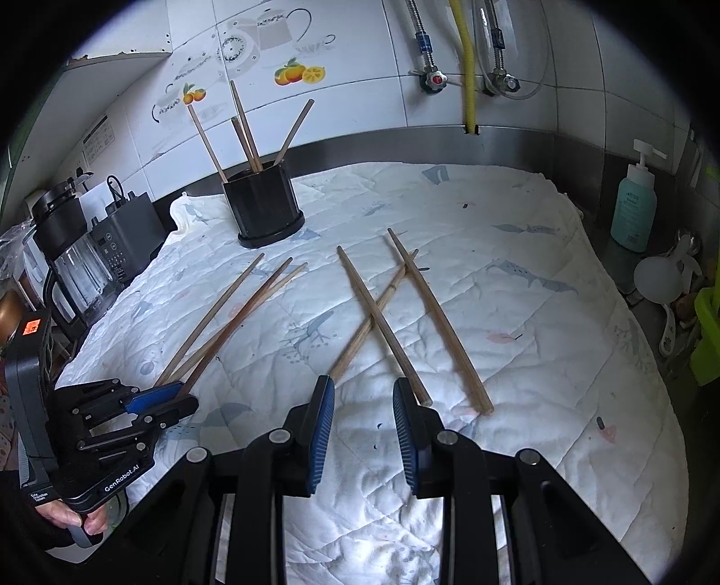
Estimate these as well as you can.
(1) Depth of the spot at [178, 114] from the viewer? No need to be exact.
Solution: 40 centimetres
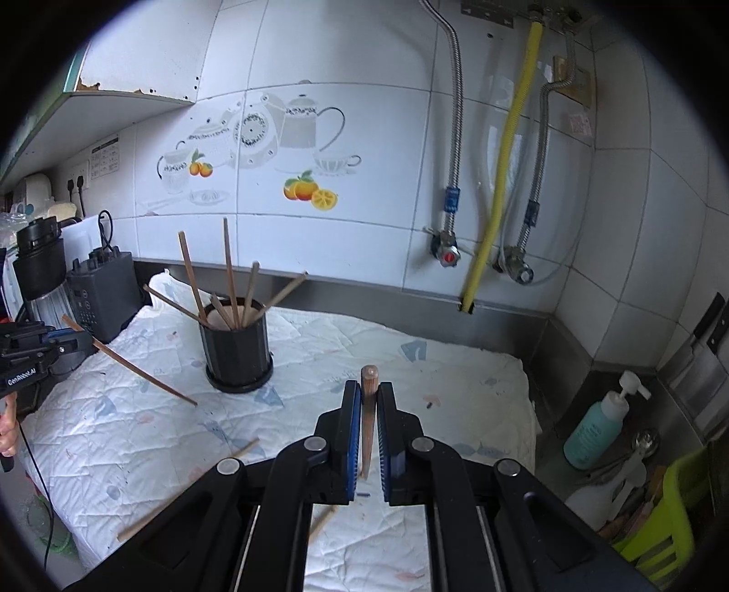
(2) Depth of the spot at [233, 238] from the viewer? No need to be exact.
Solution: 50 centimetres
